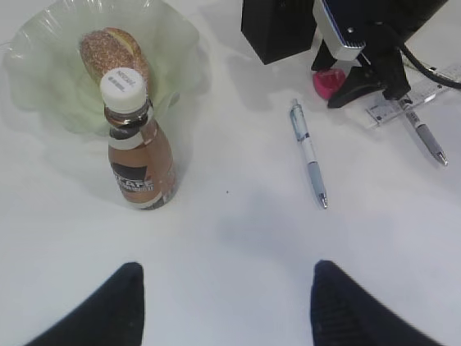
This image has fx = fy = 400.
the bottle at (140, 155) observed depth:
34.2 cm
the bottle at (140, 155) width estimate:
4.6 cm
